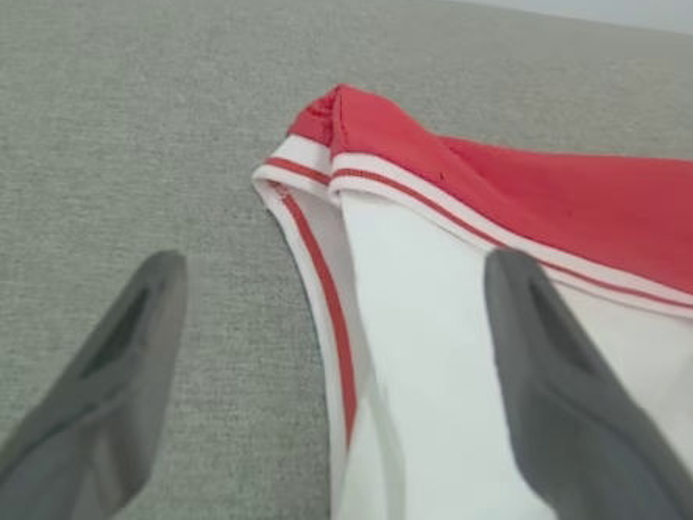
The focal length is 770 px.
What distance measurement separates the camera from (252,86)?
0.967ft

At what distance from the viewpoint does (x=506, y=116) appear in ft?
1.041

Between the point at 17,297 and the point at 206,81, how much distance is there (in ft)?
0.421

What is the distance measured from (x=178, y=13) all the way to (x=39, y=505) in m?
0.306

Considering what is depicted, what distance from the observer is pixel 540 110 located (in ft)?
1.078

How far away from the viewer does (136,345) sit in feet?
0.284

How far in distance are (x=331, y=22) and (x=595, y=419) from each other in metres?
0.315

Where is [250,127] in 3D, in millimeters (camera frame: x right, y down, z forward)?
(-34, -48, 271)

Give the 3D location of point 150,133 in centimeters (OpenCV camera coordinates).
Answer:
(-6.7, -4.4, 25.6)

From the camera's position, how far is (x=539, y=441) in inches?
3.37

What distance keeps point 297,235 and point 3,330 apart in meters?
0.088

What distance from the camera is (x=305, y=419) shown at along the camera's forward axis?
18.7cm

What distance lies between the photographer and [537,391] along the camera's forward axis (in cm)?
8.4

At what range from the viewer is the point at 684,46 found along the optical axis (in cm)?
44.6

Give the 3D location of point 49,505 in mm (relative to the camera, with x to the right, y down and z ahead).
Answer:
(-28, 23, 69)

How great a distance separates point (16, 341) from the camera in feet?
0.609
